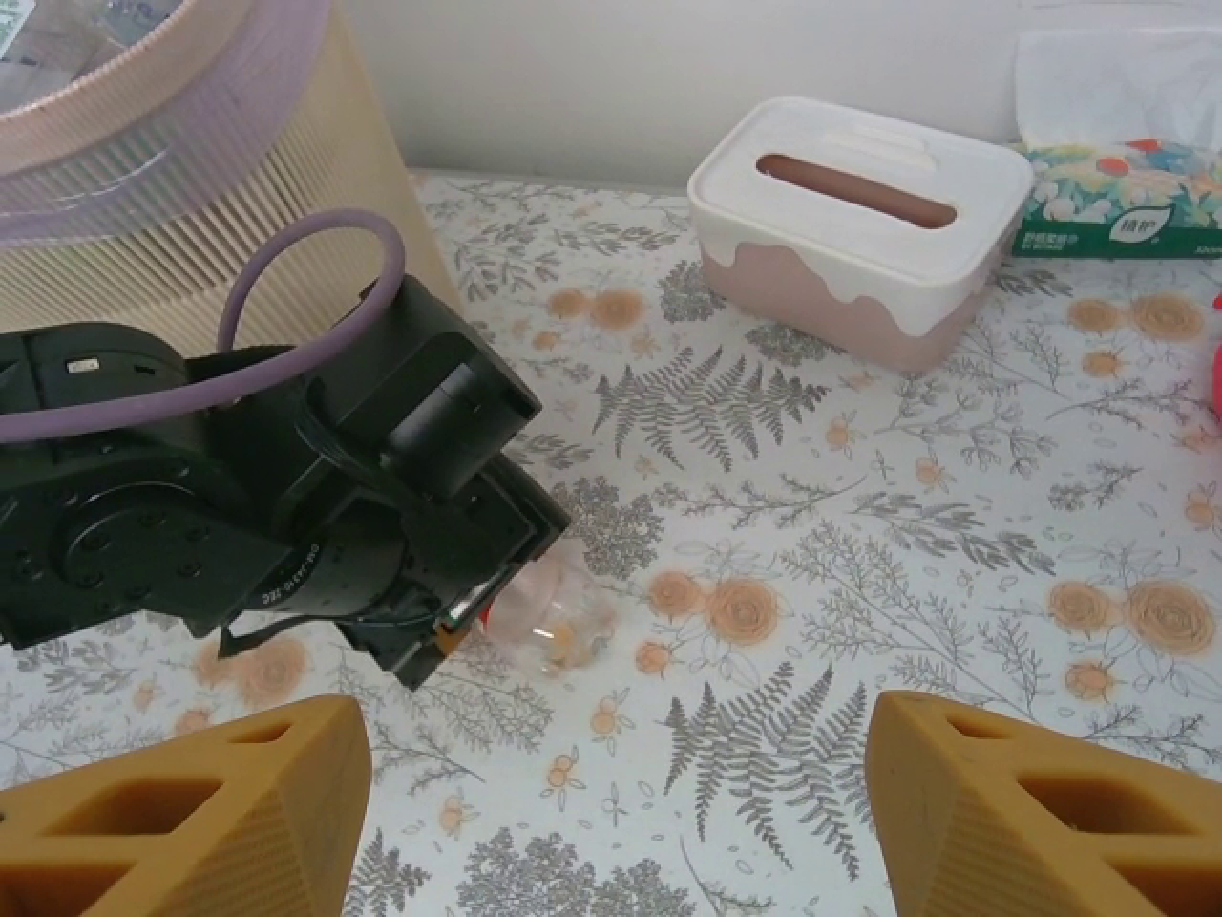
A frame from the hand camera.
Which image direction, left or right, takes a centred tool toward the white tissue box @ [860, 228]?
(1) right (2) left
1
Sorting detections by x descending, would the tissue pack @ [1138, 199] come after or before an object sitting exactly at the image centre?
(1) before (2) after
1
